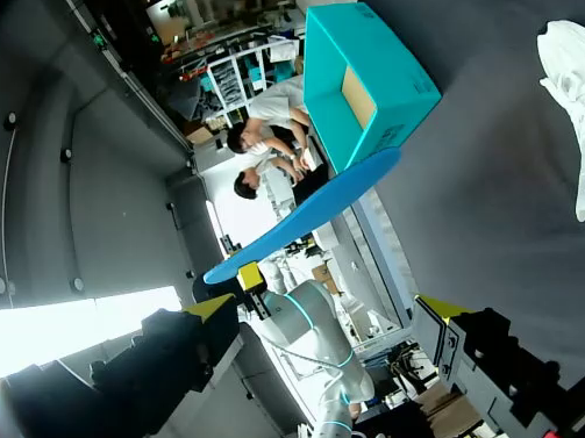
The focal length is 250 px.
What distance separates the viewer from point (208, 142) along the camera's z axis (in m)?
4.994

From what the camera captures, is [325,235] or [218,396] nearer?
[325,235]

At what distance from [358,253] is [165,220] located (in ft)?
13.934

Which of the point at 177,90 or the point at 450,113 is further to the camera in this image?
the point at 177,90

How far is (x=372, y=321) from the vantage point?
2650 mm

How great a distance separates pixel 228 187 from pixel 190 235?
130.0cm

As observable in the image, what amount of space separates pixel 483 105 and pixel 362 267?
1.344m

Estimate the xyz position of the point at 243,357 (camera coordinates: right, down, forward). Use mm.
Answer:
(-1104, 2872, 4468)

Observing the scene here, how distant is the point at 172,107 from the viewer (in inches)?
114.08

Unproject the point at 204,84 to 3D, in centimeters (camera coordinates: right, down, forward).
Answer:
(-129.0, -183.2, 287.4)

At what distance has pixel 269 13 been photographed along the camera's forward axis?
8.127ft

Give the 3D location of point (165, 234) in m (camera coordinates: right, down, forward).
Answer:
(-2.460, 0.304, 4.272)

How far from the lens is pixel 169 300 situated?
7.019 ft

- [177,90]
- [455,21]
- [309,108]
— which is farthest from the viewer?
[177,90]

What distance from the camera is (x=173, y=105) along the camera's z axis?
2.864m

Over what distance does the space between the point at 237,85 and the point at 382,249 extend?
334.7 centimetres

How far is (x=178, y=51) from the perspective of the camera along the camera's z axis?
230.8 cm

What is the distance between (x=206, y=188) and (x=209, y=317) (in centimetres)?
527.9

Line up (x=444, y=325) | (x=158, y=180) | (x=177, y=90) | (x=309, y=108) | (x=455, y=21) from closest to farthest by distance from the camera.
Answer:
(x=444, y=325), (x=455, y=21), (x=309, y=108), (x=177, y=90), (x=158, y=180)

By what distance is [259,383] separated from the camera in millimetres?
4354

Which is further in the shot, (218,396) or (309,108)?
(218,396)

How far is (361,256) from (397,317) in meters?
0.432

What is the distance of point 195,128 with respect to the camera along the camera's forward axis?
429.2 cm
